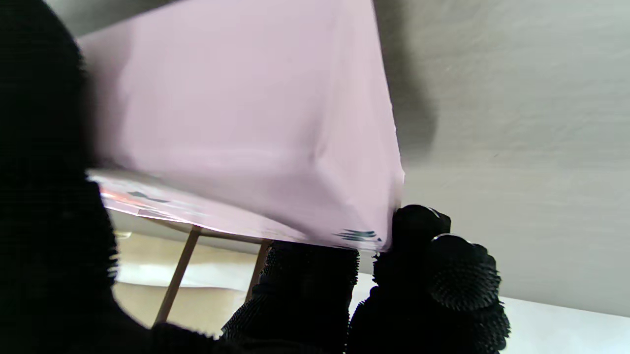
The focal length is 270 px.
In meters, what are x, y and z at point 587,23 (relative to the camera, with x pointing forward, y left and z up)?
(0.061, -0.065, 0.038)

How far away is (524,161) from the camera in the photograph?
113mm

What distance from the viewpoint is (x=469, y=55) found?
2.98 inches

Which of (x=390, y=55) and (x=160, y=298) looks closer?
(x=390, y=55)

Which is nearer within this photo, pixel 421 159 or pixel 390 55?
pixel 390 55

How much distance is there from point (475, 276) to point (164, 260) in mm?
684

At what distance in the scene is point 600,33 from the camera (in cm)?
6.2

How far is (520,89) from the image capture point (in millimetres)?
82

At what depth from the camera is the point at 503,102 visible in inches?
3.48

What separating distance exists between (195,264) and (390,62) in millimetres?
622

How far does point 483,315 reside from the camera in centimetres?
8.3

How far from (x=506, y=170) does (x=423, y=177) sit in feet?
0.12

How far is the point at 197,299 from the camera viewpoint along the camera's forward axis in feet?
1.82

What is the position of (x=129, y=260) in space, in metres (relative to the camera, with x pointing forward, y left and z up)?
(0.648, 0.434, -0.175)

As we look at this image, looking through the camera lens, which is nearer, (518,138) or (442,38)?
(442,38)

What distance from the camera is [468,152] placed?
11.7cm

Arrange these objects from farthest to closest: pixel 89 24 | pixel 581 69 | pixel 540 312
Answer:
pixel 540 312
pixel 89 24
pixel 581 69

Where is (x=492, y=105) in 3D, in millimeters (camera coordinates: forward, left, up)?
(91, -63, 28)

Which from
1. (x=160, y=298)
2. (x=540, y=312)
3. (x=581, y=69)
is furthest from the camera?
(x=160, y=298)

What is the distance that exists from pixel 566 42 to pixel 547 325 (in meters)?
0.48

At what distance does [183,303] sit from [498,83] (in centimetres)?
63.9

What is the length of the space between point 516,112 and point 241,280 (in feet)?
1.76

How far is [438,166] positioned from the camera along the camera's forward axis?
13.1 cm
